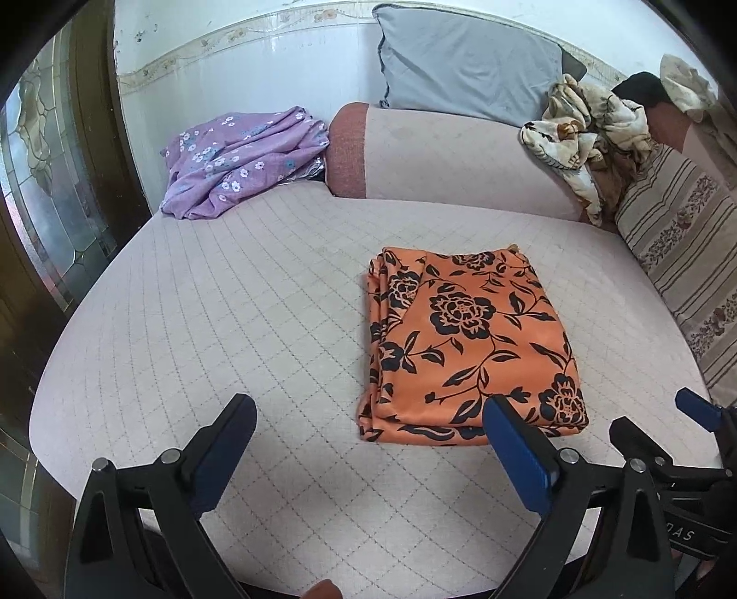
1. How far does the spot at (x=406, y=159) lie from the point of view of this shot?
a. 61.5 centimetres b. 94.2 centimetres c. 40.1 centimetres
a
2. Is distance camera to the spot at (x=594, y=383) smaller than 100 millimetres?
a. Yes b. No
b
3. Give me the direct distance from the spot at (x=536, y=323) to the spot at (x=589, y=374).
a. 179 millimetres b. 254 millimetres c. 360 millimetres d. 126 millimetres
d
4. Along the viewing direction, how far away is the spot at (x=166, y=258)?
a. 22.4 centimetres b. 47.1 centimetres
b
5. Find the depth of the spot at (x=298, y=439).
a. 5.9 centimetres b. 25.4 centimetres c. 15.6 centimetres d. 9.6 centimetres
b
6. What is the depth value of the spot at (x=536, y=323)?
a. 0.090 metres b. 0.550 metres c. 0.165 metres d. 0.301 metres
d
